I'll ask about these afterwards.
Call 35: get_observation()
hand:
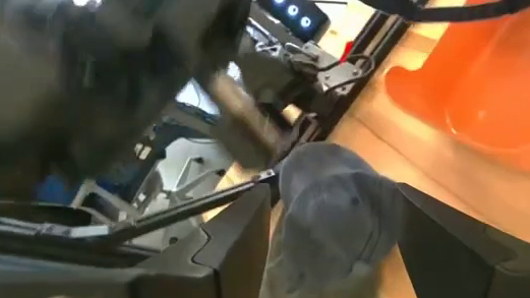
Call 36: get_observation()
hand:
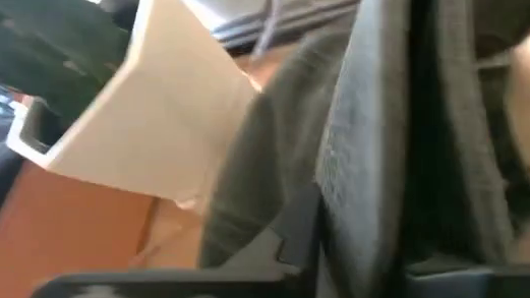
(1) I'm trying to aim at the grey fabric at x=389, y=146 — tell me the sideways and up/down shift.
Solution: 0.3 inches to the right, 1.2 inches up
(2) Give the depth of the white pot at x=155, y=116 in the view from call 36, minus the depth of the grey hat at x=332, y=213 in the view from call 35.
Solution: -7.6 inches
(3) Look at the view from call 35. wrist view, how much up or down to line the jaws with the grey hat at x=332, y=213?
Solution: 5.8 inches down
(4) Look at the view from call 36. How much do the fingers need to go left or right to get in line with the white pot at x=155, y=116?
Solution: 3.7 inches to the left
